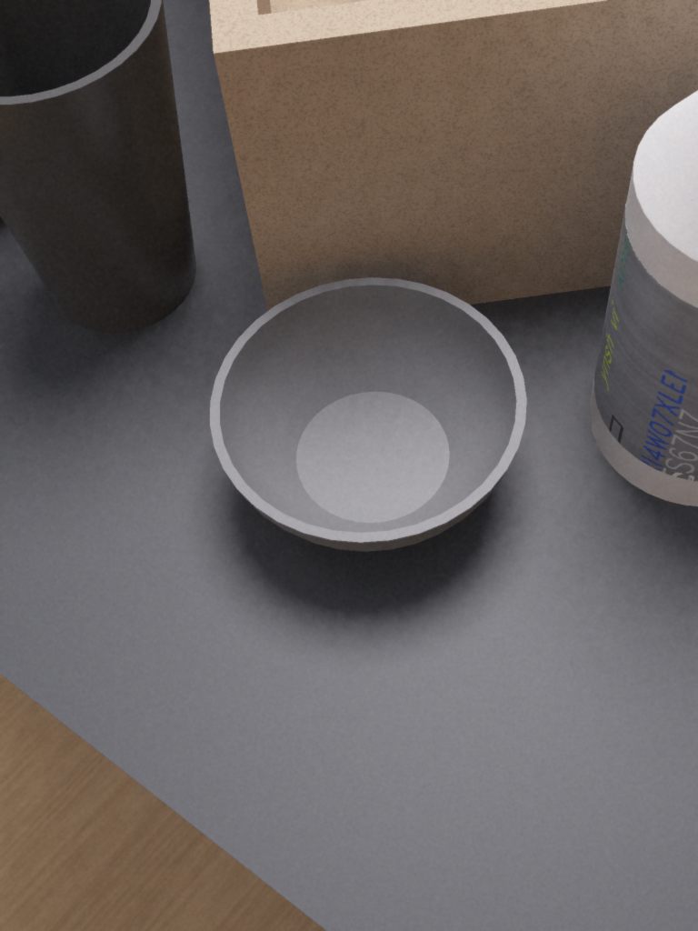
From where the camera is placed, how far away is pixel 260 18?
0.317m

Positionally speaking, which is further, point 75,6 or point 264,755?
point 75,6

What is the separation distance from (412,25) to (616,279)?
0.087m

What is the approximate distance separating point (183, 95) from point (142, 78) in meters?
0.154

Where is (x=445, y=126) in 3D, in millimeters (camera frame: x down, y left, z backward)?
(-98, -28, -342)

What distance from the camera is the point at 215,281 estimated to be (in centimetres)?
42.8

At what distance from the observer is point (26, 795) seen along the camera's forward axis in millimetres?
972

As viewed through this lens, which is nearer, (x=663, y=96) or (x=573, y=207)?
(x=663, y=96)

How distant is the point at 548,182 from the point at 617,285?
5.9 centimetres

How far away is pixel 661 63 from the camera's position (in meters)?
0.331

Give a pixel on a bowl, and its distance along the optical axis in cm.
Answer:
[368,413], 38.9 cm

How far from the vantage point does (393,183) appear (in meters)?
0.359

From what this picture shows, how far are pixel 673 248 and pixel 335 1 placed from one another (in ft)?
0.888

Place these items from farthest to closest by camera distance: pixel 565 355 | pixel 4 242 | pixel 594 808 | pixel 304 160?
pixel 4 242, pixel 565 355, pixel 304 160, pixel 594 808

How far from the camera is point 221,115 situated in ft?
1.547

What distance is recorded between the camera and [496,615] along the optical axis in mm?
353

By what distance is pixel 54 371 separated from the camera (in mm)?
412

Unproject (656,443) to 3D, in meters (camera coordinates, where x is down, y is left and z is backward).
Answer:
(-0.007, -0.090, -0.347)
